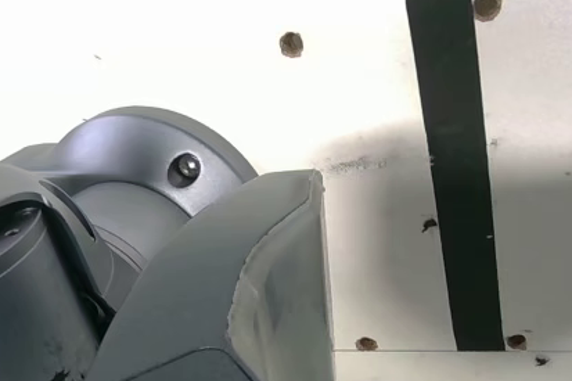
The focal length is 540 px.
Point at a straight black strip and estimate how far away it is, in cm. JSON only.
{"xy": [438, 6], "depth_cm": 16.9}
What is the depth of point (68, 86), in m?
0.21
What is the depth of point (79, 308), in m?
0.14
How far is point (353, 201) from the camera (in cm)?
21.1
